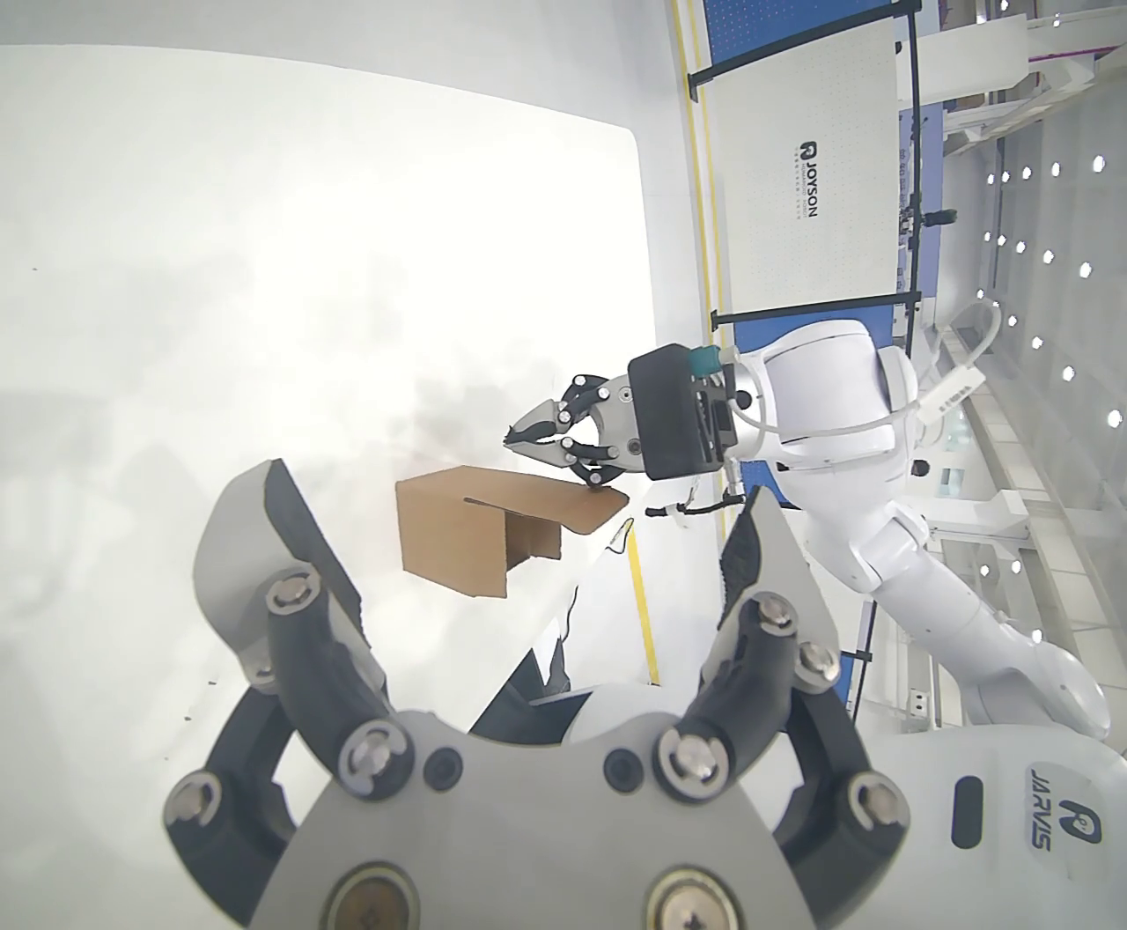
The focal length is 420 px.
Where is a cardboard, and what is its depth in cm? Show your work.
Position in the image: (467, 524)
Opposite edges: (499, 596), (514, 472)
Apparent size = sqrt((514 - 499)**2 + (596 - 472)**2) = 125 px
Actual size ~ 9.8 cm
Distance from the camera = focal length * actual size / apparent size = 420 * 9.8 / 125 = 32.9 cm
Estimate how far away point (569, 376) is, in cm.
55.2
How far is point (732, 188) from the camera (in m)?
2.588
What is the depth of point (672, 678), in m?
2.748
